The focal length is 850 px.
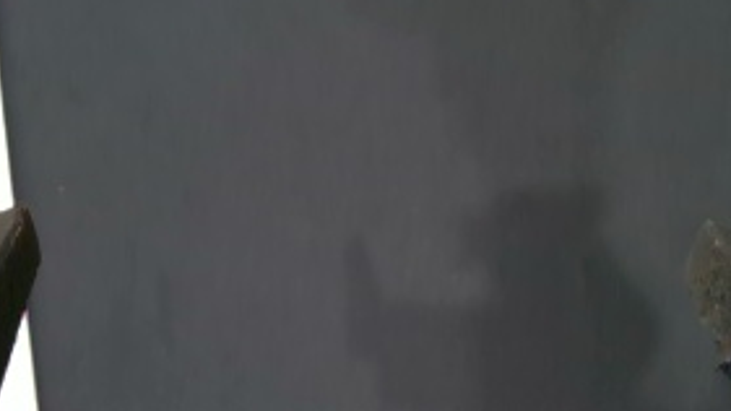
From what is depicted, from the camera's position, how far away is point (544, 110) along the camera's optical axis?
371mm

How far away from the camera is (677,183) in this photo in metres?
0.363

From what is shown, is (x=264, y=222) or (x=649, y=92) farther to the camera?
(x=264, y=222)

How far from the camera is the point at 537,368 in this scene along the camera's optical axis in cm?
37.8

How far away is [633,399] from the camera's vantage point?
371 millimetres

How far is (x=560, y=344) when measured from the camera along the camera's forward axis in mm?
375

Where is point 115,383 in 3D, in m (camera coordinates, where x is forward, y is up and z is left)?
(0.416, -0.091, 0.127)

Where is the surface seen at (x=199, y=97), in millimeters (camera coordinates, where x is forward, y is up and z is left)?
(399, 51, 79)

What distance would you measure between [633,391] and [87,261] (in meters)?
0.265

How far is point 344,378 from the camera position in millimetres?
394

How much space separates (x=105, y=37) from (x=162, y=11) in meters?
0.032

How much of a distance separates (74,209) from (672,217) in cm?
27.8

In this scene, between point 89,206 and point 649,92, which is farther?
point 89,206

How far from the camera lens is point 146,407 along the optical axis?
41.3cm

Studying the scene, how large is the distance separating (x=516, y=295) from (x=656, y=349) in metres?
0.063

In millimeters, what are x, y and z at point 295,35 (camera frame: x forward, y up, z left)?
(389, 77, 33)

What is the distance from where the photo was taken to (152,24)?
1.317 ft

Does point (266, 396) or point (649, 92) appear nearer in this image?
point (649, 92)

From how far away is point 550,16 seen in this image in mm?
368

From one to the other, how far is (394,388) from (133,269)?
0.140 metres

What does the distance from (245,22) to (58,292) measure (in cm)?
16.6
